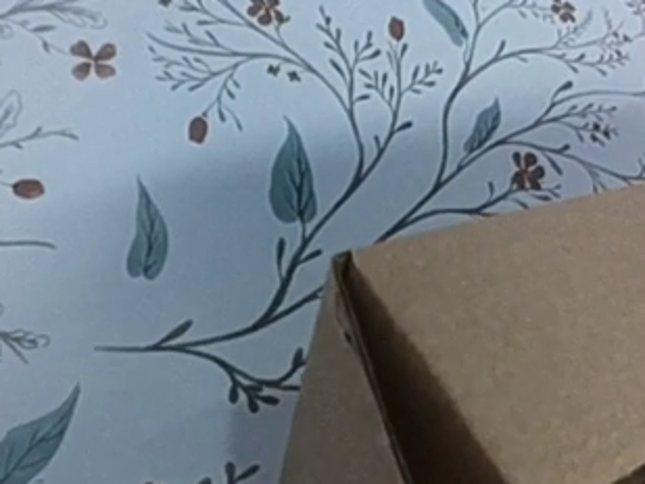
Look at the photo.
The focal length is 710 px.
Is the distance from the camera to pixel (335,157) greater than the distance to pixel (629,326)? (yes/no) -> yes
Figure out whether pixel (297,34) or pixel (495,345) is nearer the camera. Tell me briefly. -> Looks like pixel (495,345).
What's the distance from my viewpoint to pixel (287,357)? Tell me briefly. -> Estimated at 7.3 inches.
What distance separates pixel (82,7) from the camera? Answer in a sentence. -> It's 7.6 inches away.
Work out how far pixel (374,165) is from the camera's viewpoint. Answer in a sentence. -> Pixel (374,165) sits about 8.5 inches away.
